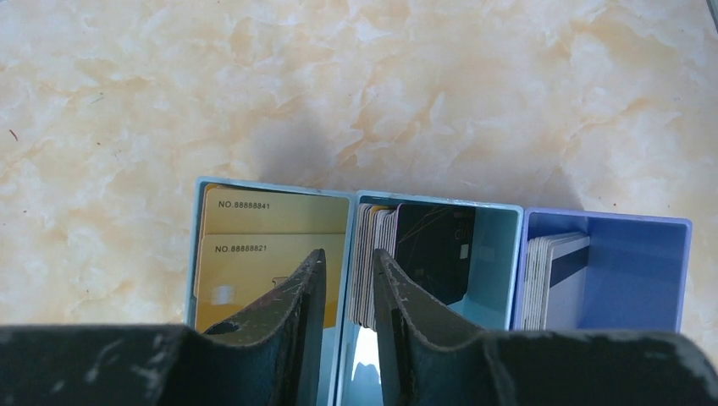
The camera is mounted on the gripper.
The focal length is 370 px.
> left or right to line up w/ the dark card?
right
> How much approach distance remains between the fingertips and the dark card (centimeters)?
2.9
